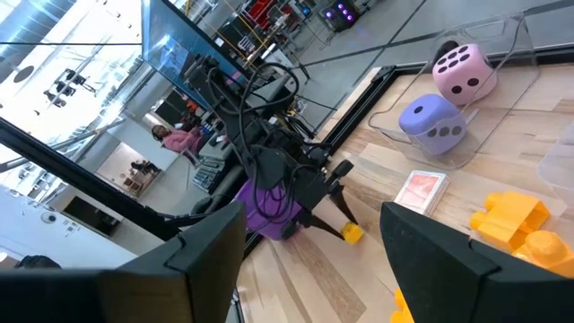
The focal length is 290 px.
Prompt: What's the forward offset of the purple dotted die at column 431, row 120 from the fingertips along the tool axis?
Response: That'd be 37.7 centimetres.

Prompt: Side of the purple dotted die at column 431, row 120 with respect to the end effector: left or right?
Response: For the purple dotted die at column 431, row 120, it's right.

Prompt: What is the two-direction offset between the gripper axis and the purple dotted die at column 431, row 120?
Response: It's 22.6 centimetres right and 4.8 centimetres down.

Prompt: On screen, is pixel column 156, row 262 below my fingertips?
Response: Yes.

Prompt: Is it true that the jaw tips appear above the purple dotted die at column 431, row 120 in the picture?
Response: No.

